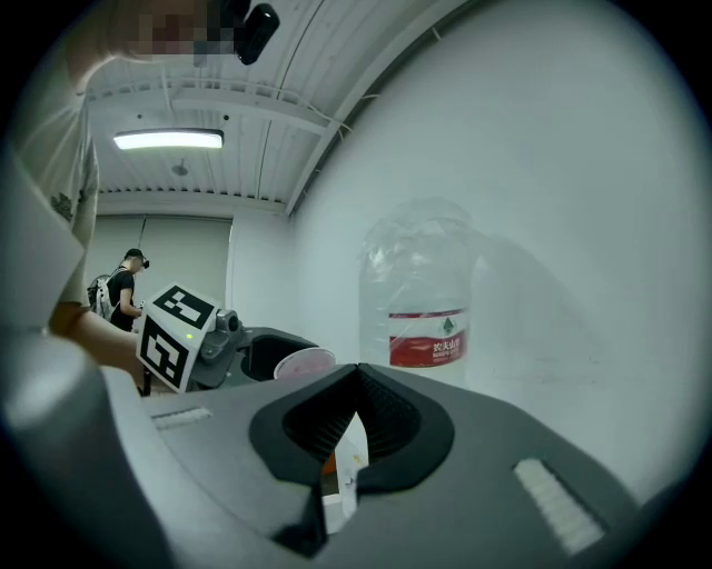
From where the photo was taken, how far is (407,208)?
1.161ft

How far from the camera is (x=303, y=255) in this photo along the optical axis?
2234mm

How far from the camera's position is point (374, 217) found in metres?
0.988

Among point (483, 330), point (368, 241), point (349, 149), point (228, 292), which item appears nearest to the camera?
point (368, 241)

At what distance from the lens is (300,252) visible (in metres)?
2.354

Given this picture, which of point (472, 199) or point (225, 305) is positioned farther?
point (225, 305)

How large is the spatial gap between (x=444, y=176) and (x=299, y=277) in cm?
216.0

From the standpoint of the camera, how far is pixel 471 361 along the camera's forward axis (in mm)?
475

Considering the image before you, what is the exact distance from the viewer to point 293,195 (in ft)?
7.558

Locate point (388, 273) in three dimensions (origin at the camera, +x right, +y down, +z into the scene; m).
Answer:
(0.056, -0.015, 0.324)

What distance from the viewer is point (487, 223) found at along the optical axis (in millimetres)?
458

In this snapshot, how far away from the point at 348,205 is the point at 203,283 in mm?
2856

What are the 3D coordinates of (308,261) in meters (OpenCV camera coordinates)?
(-0.630, -0.247, 2.024)

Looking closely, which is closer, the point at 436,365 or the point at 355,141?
the point at 436,365

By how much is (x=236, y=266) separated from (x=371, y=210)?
2.521 metres

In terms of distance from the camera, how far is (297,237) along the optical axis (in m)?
2.590

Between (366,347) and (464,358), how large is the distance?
0.219m
